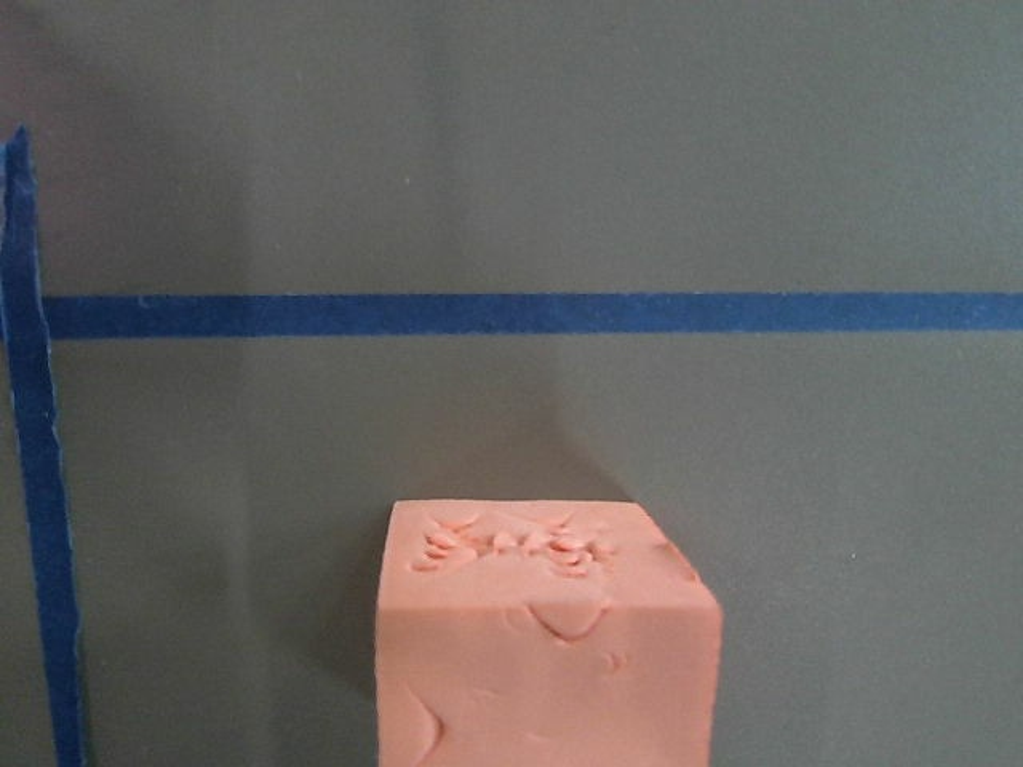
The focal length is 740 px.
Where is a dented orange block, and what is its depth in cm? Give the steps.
Pixel: (549, 631)
Opposite edges: (376, 633), (720, 633)
Size in the image = 720 - 376 = 344 px
Physical size ≈ 6.0 cm
Distance = focal length · physical size / size in the image = 740 · 6.0 / 344 = 12.9 cm
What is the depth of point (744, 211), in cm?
17.9
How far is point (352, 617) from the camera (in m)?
0.186
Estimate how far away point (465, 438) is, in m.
0.182
